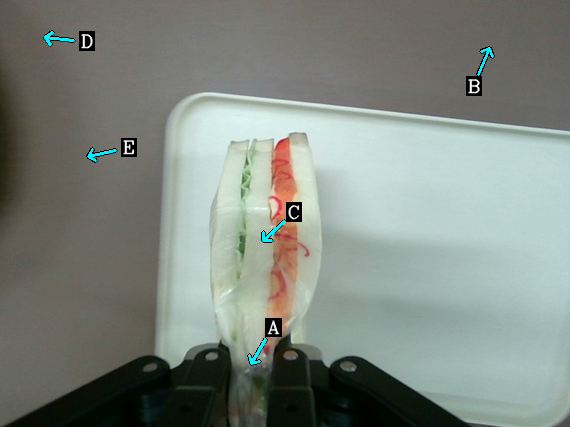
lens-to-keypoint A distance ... 12.1 cm
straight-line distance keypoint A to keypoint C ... 4.5 cm
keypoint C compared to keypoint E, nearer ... Keypoint C
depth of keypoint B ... 27.8 cm
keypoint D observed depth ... 29.4 cm
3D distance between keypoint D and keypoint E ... 10.4 cm
